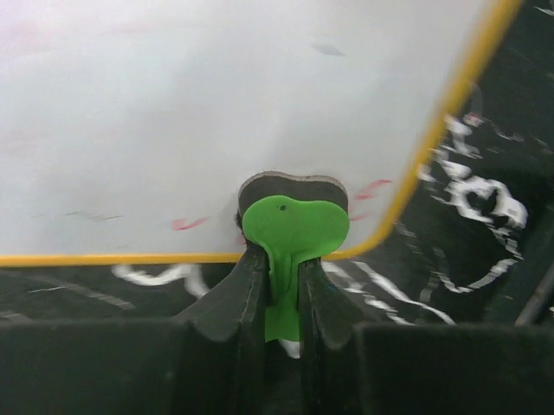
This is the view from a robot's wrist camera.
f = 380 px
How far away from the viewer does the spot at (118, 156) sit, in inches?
6.2 inches from the camera.
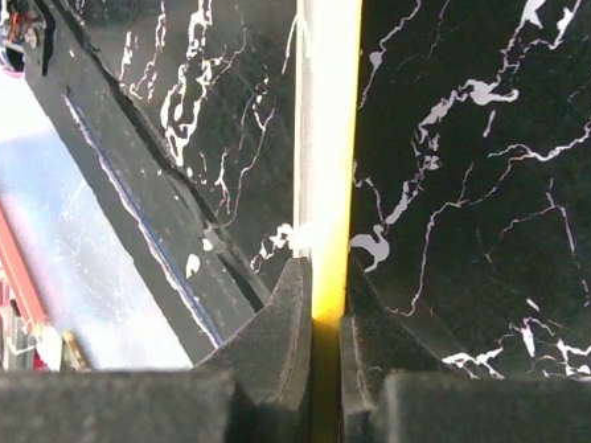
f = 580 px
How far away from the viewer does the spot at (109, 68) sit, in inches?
18.7 inches from the camera.
